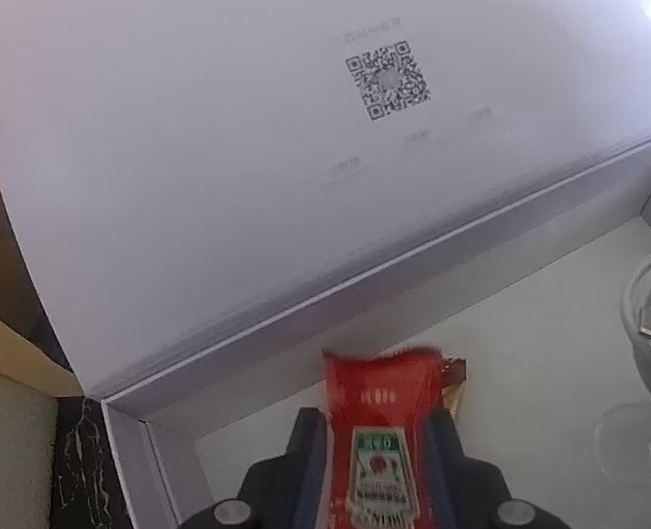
(1) How much distance separates the camera from point [89, 156] (centimeters)?
Solution: 11.6 cm, roughly.
(2) Which one is more in the foreground, point [48, 228] or point [624, 396]?
Solution: That would be point [48, 228].
(3) I want the one farther from the camera, point [221, 210] or point [211, 499].
Solution: Point [211, 499], by depth.
(4) Compute the depth of point [163, 243] in camera coordinates. [centimeters]
Solution: Roughly 12.0 cm.
(5) Depth estimate for point [68, 467], please. [centimeters]
Solution: Roughly 17.2 cm.
(6) Length of the straight line joining point [163, 243] and point [68, 467] (centimeters)?
Solution: ~12.6 cm
